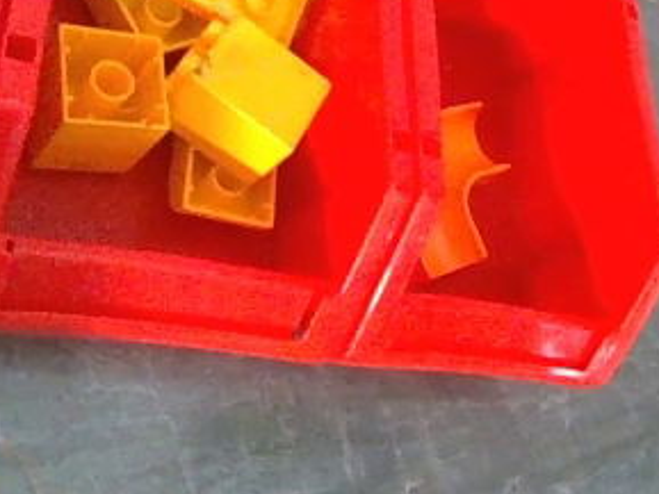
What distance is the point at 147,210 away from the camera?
1.005 feet

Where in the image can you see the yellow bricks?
[181,51]

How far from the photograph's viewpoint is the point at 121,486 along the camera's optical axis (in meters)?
0.284

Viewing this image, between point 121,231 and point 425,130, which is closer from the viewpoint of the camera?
point 425,130

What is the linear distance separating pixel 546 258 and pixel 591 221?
0.028m

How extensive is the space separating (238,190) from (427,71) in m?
0.074

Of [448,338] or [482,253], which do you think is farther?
[482,253]

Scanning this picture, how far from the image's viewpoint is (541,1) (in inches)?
15.21

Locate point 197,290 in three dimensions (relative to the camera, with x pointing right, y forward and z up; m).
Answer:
(-0.038, 0.268, -0.012)

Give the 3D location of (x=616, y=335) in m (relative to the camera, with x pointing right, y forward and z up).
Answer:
(0.109, 0.338, -0.034)

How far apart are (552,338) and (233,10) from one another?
0.166 m

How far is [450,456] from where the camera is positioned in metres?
0.343

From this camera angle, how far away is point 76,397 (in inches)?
11.17

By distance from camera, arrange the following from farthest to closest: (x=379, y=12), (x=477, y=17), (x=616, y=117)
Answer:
(x=477, y=17)
(x=616, y=117)
(x=379, y=12)

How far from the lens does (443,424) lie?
0.346m

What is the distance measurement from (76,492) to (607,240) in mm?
209

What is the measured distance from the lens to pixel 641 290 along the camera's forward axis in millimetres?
331

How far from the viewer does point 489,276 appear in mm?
375
